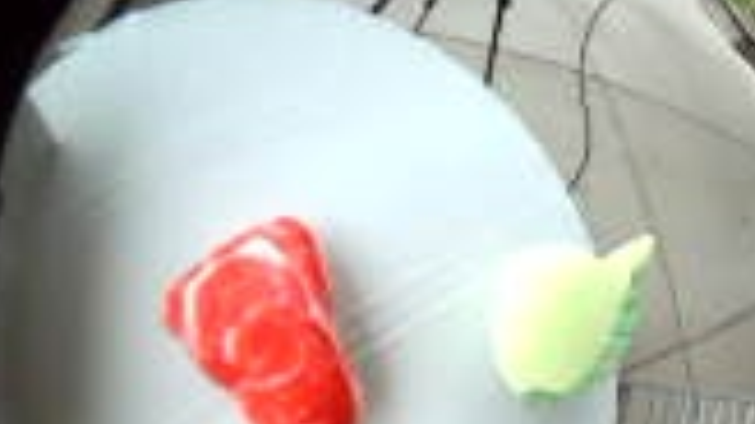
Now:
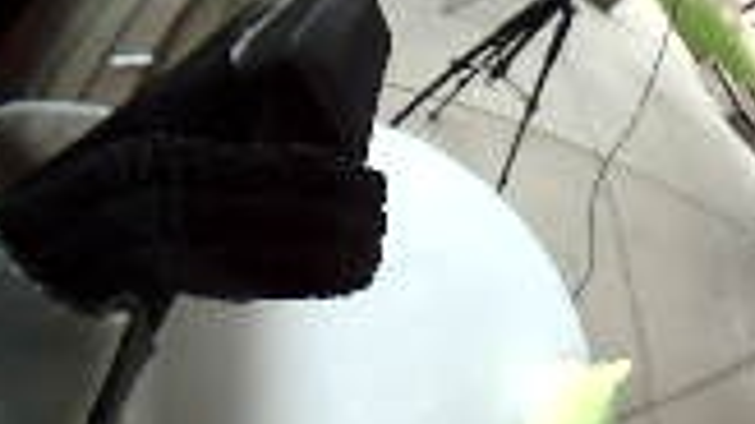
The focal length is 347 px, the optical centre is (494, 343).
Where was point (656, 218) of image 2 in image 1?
[669, 142]
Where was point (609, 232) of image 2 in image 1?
[619, 156]
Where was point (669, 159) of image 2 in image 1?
[677, 81]
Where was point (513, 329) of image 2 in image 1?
[471, 204]
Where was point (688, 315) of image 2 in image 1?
[714, 244]
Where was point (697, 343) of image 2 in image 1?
[726, 274]
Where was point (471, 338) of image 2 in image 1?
[402, 217]
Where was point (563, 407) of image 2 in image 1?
[558, 313]
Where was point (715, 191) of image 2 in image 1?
[730, 115]
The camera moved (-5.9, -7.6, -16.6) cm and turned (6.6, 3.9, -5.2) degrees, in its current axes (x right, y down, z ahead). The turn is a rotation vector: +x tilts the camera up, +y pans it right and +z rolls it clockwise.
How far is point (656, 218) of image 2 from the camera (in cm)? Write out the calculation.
In image 1: (669, 142)
Lens distortion: too large to triangulate
Depth ≈ 223.2 cm
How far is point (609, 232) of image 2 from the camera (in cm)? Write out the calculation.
In image 1: (619, 156)
Lens distortion: too large to triangulate
Depth ≈ 193.7 cm
